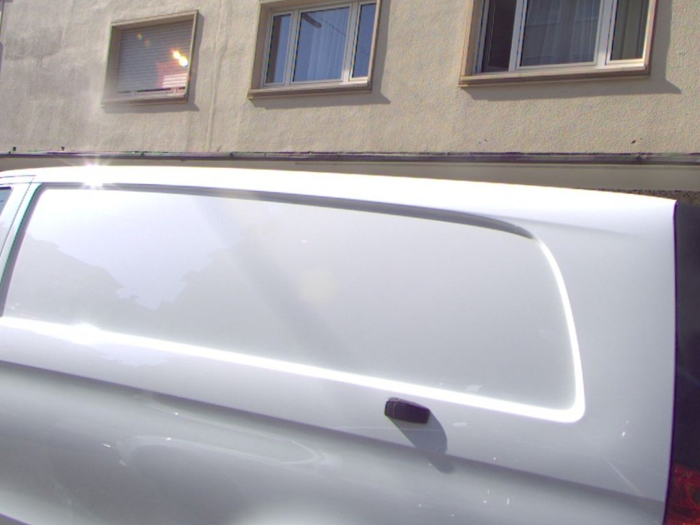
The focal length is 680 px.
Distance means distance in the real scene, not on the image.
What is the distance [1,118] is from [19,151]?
1.08 metres

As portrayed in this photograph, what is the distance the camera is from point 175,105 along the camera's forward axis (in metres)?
11.8

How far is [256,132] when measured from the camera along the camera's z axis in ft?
35.0

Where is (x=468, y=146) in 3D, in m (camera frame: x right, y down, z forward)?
(1.51, -1.40, 8.51)

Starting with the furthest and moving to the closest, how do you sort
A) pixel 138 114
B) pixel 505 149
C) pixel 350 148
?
1. pixel 138 114
2. pixel 350 148
3. pixel 505 149

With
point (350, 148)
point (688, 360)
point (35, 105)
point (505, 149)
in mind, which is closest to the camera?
point (688, 360)

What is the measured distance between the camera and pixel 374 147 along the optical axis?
30.7 feet

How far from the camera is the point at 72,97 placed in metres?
13.5

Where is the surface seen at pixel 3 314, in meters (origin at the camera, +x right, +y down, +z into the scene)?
(-1.40, 0.21, 2.84)

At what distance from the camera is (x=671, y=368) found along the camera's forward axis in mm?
1377

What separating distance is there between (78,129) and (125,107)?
1367mm

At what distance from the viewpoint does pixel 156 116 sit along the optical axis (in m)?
12.0

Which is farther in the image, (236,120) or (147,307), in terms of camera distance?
(236,120)

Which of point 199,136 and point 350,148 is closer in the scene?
point 350,148

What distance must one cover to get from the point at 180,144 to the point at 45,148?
3.84 m

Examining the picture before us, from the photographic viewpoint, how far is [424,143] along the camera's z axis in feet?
29.1

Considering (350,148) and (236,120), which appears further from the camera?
(236,120)

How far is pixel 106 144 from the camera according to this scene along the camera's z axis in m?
12.8

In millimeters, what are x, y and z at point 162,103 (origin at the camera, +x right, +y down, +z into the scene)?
(-3189, -2618, 12038)

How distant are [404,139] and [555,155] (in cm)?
282

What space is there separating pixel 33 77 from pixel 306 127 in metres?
7.38

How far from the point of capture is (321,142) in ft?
32.3

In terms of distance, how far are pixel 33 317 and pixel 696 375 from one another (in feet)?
7.80
